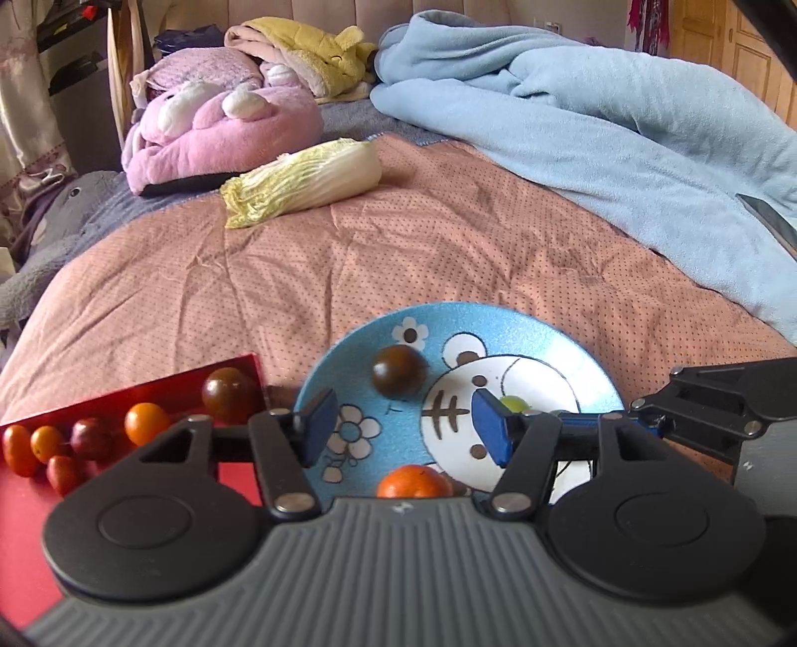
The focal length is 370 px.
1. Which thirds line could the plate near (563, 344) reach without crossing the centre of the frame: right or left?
right
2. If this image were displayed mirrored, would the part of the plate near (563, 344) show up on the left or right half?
left
